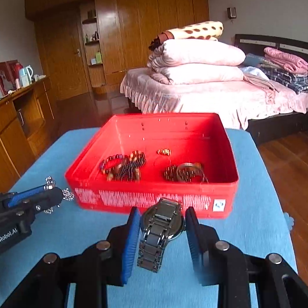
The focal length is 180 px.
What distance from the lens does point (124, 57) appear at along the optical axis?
3.030 metres

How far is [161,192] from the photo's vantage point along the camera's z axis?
0.725 feet

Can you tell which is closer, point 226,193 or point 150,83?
point 226,193

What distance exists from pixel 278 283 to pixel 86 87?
4160 mm

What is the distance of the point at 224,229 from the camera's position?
0.712 feet

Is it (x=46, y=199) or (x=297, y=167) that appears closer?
(x=46, y=199)

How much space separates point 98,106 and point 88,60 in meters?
1.273

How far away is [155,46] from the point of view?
1.164 meters

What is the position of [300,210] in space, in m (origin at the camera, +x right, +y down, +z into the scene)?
(0.820, 0.300, 0.718)

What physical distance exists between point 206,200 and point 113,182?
12.2 cm

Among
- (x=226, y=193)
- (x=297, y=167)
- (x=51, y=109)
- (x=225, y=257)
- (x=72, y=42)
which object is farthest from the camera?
(x=72, y=42)

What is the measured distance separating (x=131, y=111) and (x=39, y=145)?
1246 millimetres

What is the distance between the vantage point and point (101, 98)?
320.0 cm

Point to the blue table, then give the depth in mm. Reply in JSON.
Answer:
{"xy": [258, 234], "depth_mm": 199}

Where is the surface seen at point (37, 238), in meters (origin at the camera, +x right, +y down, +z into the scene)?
(-0.197, 0.135, 0.229)

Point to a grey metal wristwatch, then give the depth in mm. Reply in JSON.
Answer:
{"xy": [159, 231], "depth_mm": 104}

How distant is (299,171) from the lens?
38.23 inches

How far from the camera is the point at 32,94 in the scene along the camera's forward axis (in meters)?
1.534

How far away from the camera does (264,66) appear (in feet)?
4.620

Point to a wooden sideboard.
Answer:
(1,129)

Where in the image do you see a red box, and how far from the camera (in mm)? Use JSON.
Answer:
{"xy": [150, 199], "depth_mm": 233}
